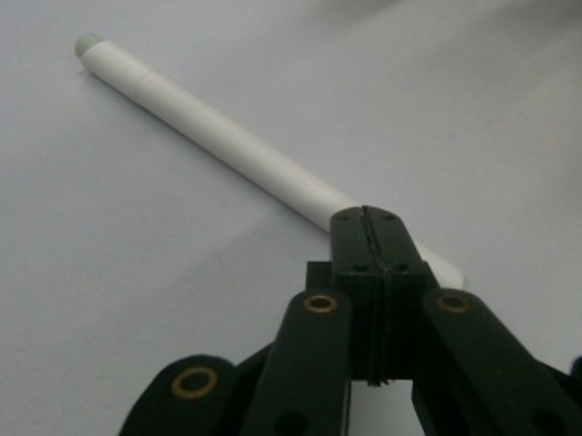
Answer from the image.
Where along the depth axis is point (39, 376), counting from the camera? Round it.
10 cm
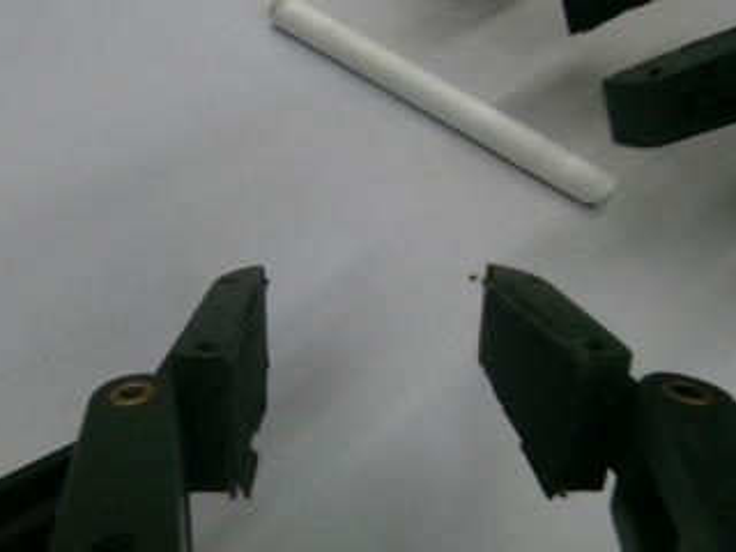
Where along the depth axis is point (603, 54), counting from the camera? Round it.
23 cm
